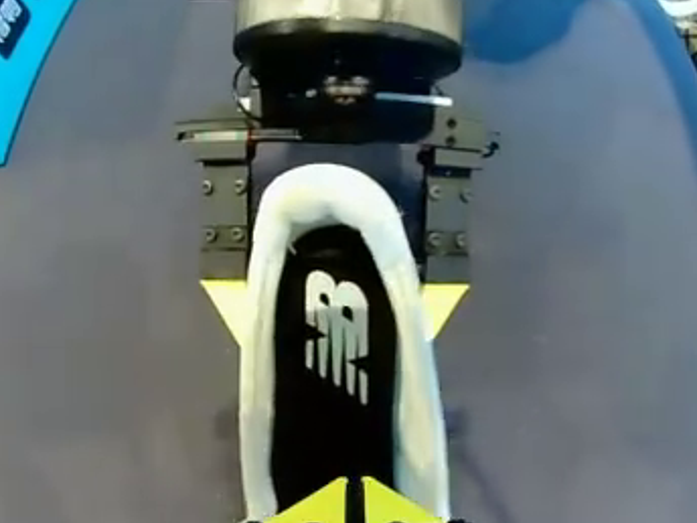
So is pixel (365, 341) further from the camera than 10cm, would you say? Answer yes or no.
Yes.
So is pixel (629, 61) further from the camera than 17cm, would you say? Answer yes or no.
Yes.
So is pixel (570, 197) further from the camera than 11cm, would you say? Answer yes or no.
Yes.
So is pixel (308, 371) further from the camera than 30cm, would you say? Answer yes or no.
No.
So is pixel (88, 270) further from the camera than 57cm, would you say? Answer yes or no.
No.
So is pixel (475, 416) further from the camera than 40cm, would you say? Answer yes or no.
No.
